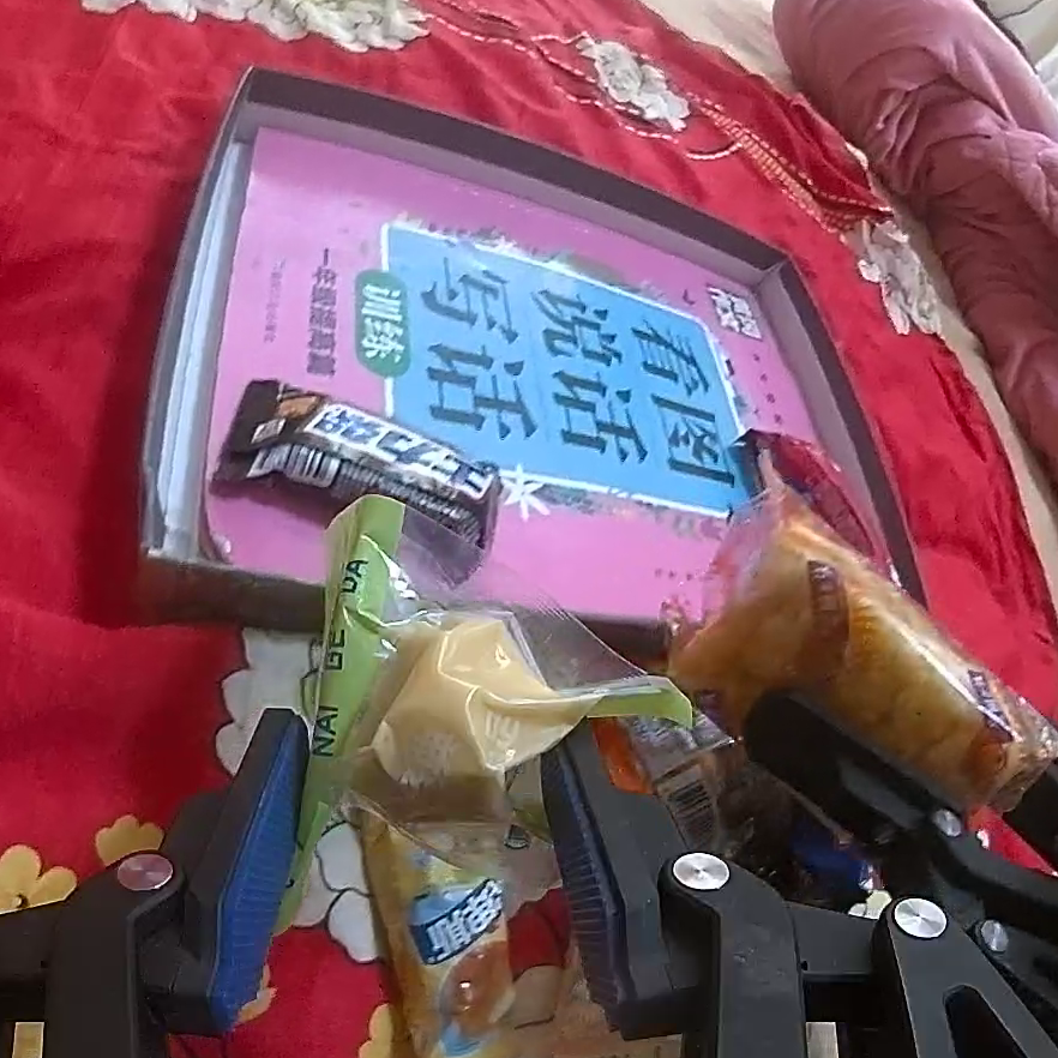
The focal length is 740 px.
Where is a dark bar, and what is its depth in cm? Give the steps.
Position in the image: (355, 467)
Edge pixels: (234, 420), (495, 532)
Size in the image = √((495 − 234)² + (532 − 420)²) = 284 px
Physical size ≈ 8.2 cm
Depth = focal length × physical size / size in the image = 740 × 8.2 / 284 = 21.4 cm
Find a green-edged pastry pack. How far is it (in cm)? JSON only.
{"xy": [446, 691], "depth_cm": 10.3}
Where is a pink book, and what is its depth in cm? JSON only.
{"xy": [325, 223], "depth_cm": 26.4}
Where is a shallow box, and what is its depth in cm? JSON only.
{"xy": [767, 348], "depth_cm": 35.4}
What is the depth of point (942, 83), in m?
0.546
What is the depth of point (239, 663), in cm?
17.5
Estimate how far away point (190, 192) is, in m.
0.246
